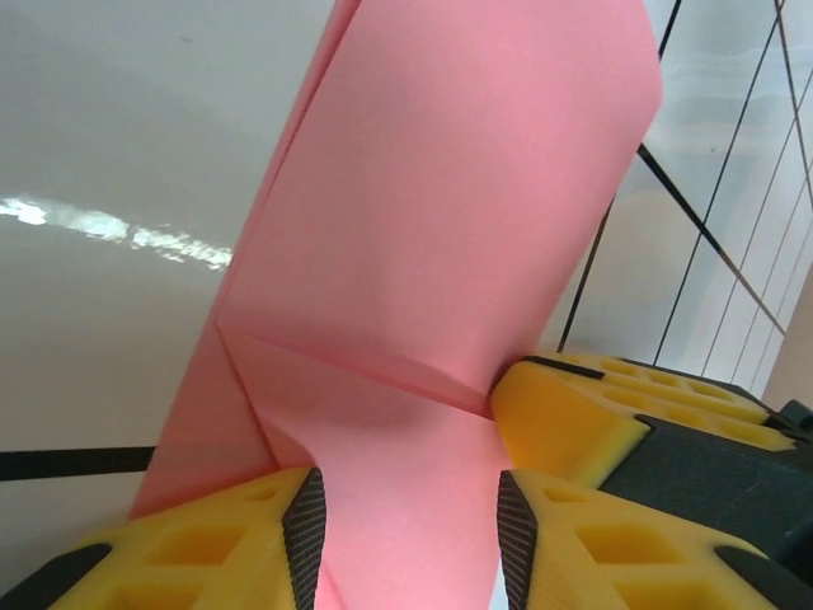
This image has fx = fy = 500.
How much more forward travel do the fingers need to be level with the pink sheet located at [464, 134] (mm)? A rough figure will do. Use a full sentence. The gripper's remaining advance to be level with the pink sheet located at [464, 134] is 39 millimeters.
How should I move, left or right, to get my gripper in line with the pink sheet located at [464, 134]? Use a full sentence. To reach the pink sheet located at [464, 134], the hand has to go right.
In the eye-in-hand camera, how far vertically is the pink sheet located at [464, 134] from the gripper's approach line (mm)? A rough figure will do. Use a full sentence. The TCP, moving up or down in the tool frame to center on the pink sheet located at [464, 134], needs to go 58 millimeters up.
